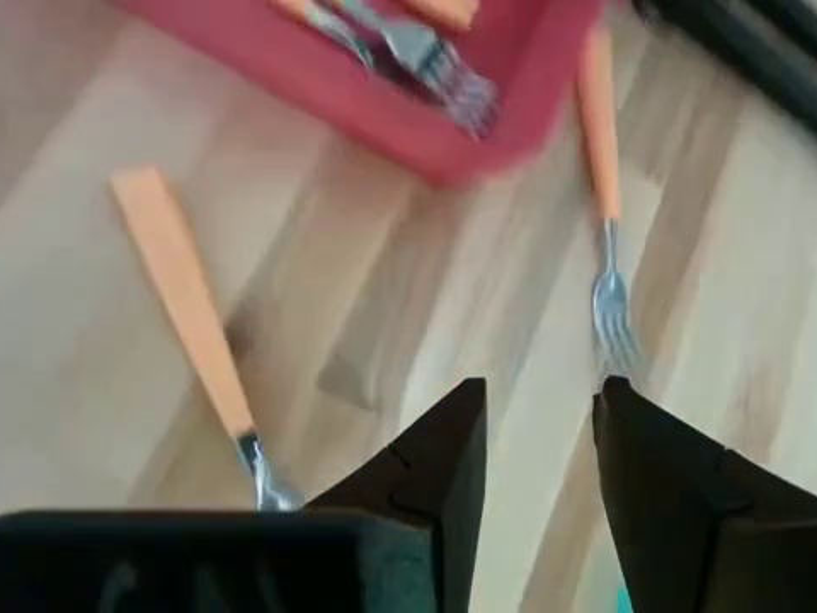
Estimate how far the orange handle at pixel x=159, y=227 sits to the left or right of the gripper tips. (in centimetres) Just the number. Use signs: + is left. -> 14.0
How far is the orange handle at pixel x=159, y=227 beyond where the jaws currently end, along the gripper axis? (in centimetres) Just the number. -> 11.8
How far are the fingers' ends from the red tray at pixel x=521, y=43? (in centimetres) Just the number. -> 24.9
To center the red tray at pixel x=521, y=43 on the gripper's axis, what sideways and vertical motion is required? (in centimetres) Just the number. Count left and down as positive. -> [-0.8, -8.5]
